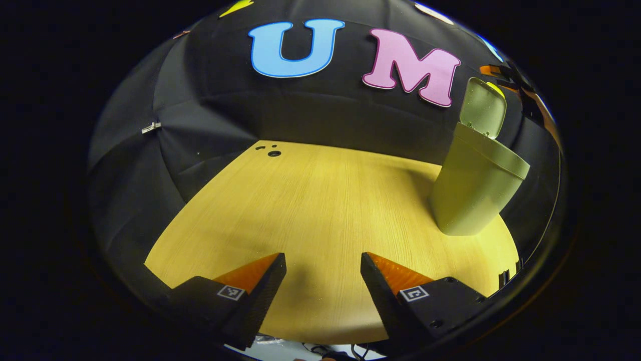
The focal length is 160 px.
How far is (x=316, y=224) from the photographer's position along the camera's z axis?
35.4 centimetres

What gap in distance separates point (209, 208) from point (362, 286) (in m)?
0.418

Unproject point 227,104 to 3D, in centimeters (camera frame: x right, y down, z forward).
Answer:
(-40.2, -39.9, 51.9)

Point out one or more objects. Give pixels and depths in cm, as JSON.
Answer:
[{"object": "wood-grain tabletop", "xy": [320, 215], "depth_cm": 37.7}]

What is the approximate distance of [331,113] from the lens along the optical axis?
547mm

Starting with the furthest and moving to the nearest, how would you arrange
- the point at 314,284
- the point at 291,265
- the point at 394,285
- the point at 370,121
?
the point at 370,121 > the point at 291,265 > the point at 314,284 > the point at 394,285

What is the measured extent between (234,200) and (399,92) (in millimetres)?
664

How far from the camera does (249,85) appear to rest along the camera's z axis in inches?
18.11

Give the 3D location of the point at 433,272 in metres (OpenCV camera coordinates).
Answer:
(0.239, 0.206, 0.230)

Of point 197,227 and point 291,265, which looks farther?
point 197,227

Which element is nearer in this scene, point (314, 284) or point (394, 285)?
point (394, 285)

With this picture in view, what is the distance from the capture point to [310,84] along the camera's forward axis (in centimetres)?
45.8

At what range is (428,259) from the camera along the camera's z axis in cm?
26.1

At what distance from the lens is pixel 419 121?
1.590 feet

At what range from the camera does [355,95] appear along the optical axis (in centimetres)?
47.0

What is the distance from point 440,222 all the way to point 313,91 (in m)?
0.625

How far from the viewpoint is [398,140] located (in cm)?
58.5

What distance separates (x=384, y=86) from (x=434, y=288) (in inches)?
23.76
